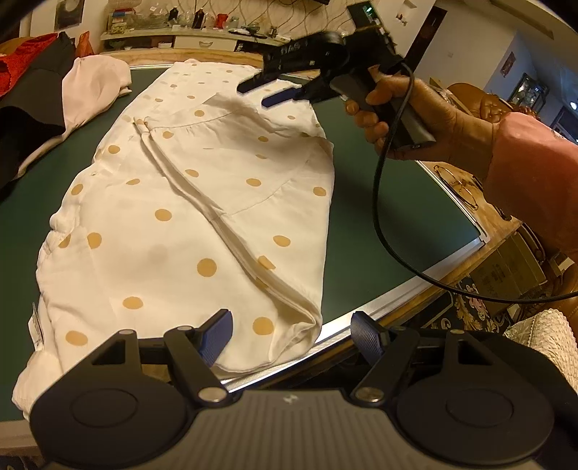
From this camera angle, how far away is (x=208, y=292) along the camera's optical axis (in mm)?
165

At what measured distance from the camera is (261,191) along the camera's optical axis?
0.24m

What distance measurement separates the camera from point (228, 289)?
17.1 cm

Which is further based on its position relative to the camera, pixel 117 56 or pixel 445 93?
pixel 445 93

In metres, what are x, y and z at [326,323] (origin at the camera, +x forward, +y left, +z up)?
(0.183, -0.024, -0.053)

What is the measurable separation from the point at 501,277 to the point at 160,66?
59.23 inches

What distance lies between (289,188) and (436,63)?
4106 millimetres

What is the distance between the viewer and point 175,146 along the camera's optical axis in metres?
0.24

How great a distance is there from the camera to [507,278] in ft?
3.20

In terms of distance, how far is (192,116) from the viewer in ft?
0.94

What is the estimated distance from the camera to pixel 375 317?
0.20m

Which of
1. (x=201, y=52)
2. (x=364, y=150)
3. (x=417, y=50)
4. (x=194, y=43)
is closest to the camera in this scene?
(x=364, y=150)

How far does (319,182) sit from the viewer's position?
27.6 centimetres

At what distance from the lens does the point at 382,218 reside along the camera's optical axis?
0.939ft

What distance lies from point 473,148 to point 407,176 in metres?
0.17

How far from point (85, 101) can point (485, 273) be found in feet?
5.02

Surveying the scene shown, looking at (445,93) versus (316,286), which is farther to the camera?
(445,93)

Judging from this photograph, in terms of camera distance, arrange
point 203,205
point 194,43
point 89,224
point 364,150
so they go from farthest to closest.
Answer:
point 194,43 > point 364,150 > point 203,205 > point 89,224

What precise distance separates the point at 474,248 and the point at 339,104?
1.314ft

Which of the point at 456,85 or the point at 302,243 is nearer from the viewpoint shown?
the point at 302,243

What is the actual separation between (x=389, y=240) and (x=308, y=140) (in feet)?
0.54

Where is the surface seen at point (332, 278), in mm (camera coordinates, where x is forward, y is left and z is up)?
(210, -32, -24)

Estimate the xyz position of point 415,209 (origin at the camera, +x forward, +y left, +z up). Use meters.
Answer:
(0.330, -0.166, 0.052)
